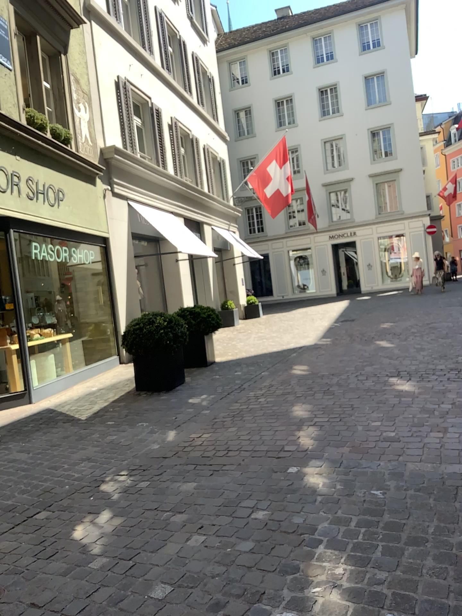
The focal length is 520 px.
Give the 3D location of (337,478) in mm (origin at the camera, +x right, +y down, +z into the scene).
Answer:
(635, 1045, 3123)

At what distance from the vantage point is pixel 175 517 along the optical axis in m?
2.88

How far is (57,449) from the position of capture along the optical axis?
441cm

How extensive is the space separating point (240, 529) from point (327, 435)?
1.52 m

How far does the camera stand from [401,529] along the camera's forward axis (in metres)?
2.45

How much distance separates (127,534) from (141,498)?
0.48 meters

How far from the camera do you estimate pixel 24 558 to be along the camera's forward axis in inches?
105

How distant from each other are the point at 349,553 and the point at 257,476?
1.10 meters

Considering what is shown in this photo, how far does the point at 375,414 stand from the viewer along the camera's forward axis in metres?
4.39

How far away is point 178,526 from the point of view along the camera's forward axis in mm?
2754

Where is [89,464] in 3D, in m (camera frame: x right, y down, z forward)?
(-1.11, 1.23, 4.00)

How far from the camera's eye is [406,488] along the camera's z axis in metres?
2.88

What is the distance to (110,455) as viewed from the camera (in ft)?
13.7

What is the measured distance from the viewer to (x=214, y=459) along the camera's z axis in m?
3.77

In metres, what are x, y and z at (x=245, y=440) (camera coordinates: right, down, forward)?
(0.11, 1.08, 4.14)
